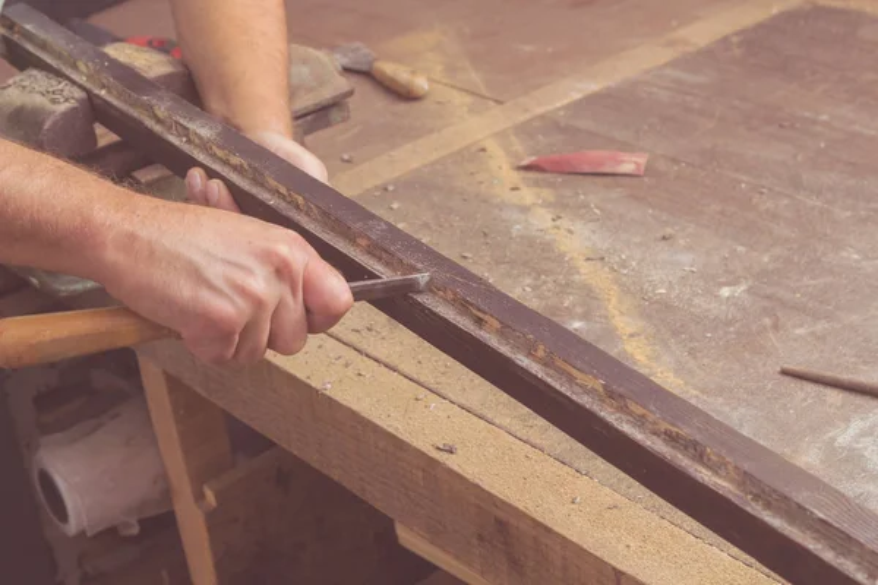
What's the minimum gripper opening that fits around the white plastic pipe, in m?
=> 0.11
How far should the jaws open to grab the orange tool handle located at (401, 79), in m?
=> 0.03
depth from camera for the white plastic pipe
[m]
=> 1.66
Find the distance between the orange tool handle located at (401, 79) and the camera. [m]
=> 1.79
